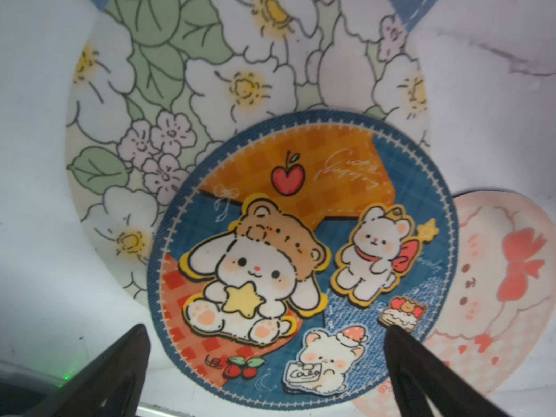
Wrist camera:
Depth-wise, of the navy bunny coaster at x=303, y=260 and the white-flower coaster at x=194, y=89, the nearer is the white-flower coaster.
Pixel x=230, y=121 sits 104 mm from the camera.
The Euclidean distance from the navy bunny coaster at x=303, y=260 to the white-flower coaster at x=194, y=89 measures 93 mm.
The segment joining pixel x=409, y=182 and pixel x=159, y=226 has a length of 129 mm.
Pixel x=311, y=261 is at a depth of 129 mm.
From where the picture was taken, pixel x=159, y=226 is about 108 mm away.
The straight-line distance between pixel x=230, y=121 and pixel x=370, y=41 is 71 mm.
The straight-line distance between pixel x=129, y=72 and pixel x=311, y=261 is 116 mm.
